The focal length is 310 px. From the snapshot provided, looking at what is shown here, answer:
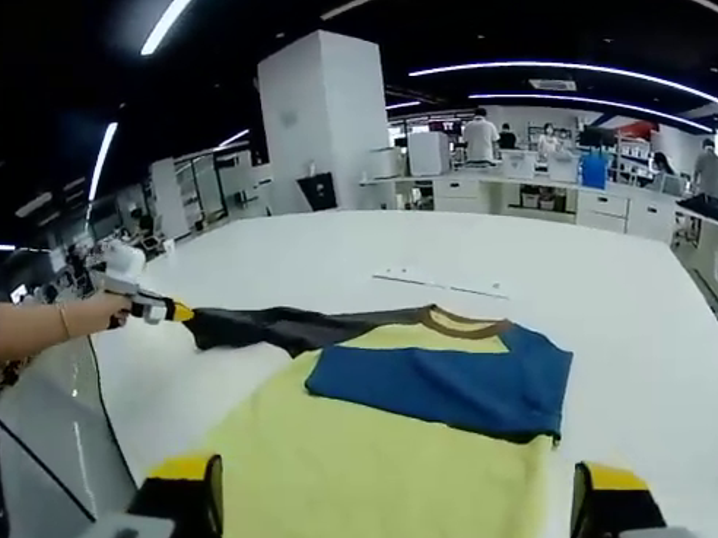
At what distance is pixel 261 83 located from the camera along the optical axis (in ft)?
10.375

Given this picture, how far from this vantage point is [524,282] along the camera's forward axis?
0.523 metres

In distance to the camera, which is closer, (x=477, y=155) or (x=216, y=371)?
(x=216, y=371)

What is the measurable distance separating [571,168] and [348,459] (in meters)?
2.478

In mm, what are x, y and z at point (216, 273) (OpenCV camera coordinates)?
(-458, 0, 914)

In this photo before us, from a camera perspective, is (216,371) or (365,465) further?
(216,371)

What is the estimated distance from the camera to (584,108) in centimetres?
437.3

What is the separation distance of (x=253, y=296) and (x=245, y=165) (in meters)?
5.703

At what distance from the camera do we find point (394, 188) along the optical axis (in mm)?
3205

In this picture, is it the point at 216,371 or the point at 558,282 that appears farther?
the point at 558,282

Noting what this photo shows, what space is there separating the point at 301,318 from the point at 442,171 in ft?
7.866

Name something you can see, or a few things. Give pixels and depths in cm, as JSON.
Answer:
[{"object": "garment", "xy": [391, 487], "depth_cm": 21.3}]

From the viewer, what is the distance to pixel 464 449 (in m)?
0.232

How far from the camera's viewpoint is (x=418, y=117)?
5.898 m

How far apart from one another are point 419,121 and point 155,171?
213.76 inches

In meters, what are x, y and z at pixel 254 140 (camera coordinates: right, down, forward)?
(-1.426, -1.773, 3.750)

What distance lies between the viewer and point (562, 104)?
15.118ft

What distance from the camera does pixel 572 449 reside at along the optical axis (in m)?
0.197
